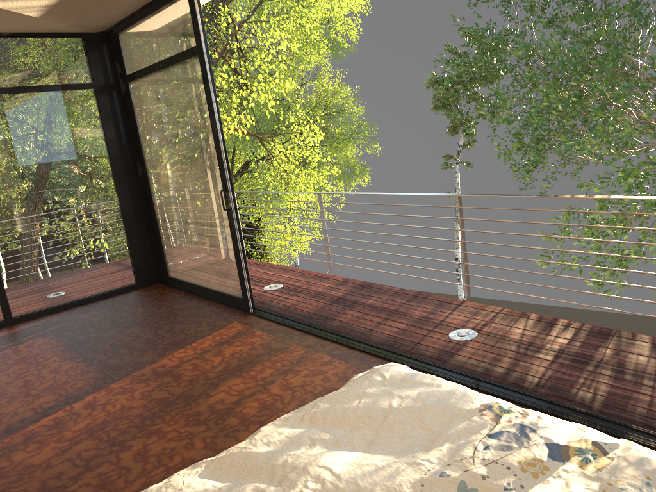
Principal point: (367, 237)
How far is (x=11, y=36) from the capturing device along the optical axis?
16.0 ft

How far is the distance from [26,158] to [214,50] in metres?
6.09

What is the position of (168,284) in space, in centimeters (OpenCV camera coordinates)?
(-200, 47, 567)

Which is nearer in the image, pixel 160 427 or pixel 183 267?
pixel 160 427

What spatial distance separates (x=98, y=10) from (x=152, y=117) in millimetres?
975

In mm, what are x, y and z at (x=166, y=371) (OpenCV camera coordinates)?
(-1260, 836, 3539)

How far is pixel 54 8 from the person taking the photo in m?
3.83

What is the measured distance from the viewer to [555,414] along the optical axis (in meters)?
2.46

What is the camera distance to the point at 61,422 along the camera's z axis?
3034 mm

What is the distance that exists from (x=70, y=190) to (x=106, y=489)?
12.0 ft

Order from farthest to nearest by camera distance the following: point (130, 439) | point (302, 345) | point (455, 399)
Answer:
point (302, 345)
point (130, 439)
point (455, 399)

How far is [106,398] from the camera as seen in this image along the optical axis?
3.26 metres

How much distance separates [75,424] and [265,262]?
10.6ft

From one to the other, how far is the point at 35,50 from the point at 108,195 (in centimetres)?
140

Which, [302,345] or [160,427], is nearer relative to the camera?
[160,427]

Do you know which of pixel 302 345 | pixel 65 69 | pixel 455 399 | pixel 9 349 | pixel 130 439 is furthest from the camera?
pixel 65 69

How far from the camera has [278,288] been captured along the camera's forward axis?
504 centimetres

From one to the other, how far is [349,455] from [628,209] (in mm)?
6589

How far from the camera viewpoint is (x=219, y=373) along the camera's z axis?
11.2ft

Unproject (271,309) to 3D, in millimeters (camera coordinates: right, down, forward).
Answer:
(-760, 569, 4462)

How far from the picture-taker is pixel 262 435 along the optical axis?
4.90ft

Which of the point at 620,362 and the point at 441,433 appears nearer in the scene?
the point at 441,433

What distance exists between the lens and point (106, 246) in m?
5.50
